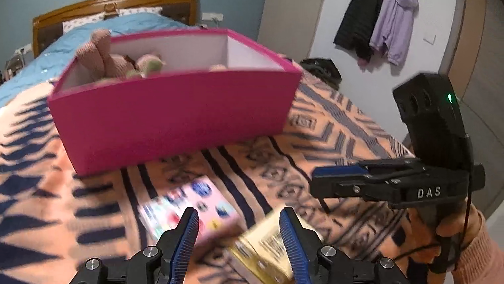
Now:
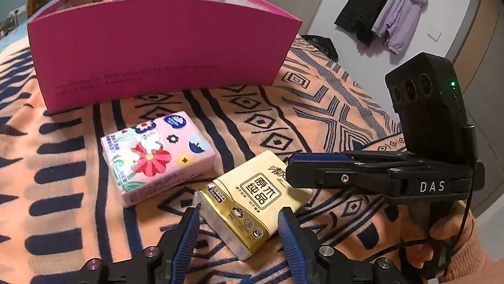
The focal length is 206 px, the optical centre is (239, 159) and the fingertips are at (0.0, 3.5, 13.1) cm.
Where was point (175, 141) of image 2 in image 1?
[205, 210]
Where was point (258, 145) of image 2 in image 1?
[274, 198]
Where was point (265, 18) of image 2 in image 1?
[268, 77]
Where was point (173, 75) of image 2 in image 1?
[190, 137]
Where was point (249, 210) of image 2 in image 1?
[271, 262]
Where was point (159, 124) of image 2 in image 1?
[189, 194]
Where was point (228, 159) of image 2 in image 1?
[250, 216]
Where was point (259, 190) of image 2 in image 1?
[277, 243]
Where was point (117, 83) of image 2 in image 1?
[140, 149]
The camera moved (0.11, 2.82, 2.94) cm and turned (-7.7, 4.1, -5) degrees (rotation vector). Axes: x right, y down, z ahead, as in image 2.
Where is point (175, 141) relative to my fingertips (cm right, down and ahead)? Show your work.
In image 1: (205, 210)
Lens distortion: too large to triangulate
Depth by eye ~ 13.9 cm
Right of the camera ~ -4.5 cm
Down from the camera ~ -1.3 cm
From the fingertips = (right, down, depth) - fingertips = (-4.5, -1.3, 13.9) - (0.0, 3.5, 13.1) = (-4.5, -4.8, 0.8) cm
Is that point where the fingertips would close? no
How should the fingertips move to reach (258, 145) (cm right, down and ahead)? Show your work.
In image 1: (274, 198)
Lens distortion: small
With the camera's turn undone = (274, 198) rotated by (7.7, -4.1, 5) degrees = (256, 172)
Parallax in y = 172 - 145 = 27 px
Pixels from centre = 172 - 159 = 13 px
Depth = (focal length * move down - pixels from centre * move ahead) / parallax = (206 * 2.82 - 13 * 2.94) / 27 = (580.92 - 38.22) / 27 = 542.7 / 27 = 20.1 cm
Right of the camera = (x - centre x) * depth / focal length = (258 - 239) * 20.1 / 206 = 1.9 cm
Down from the camera = (y - centre y) * depth / focal length = (145 - 159) * 20.1 / 206 = -1.4 cm
From the fingertips = (right, down, depth) - fingertips = (1.9, -1.4, 20.1) - (0.0, 3.5, 13.1) = (1.9, -4.9, 7.0) cm
Is that point where the fingertips would close? no
